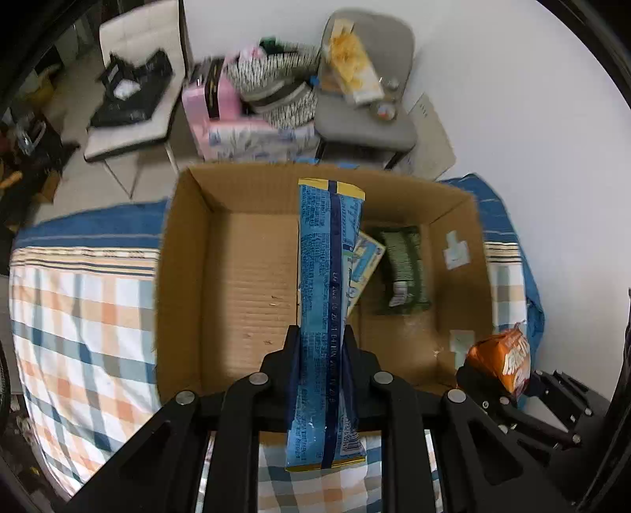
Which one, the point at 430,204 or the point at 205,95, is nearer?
the point at 430,204

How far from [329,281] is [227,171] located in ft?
0.602

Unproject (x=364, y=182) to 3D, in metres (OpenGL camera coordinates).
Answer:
(0.051, 0.093, -0.250)

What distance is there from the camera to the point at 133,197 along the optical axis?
0.974 meters

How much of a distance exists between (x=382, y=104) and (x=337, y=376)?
0.946m

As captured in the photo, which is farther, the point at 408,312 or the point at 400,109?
the point at 400,109

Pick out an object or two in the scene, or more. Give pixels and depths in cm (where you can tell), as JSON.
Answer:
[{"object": "long blue packet", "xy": [327, 276], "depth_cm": 10.7}, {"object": "checked blanket", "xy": [79, 316]}, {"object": "cardboard box", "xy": [189, 276], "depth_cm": 24.0}]

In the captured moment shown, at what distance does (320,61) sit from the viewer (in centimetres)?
70.1

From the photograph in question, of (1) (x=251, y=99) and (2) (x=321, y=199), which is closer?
(2) (x=321, y=199)

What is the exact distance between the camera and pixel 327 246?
11.1cm

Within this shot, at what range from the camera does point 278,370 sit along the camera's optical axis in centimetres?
8.2

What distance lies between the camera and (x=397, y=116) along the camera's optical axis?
2.612 ft

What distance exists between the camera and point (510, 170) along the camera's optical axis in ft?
1.445

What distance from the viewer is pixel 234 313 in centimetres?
28.2

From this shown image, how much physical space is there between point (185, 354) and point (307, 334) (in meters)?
0.190

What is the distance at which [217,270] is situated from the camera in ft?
0.944

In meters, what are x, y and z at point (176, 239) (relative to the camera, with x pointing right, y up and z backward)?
(-0.137, 0.028, -0.207)

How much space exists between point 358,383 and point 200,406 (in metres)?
0.055
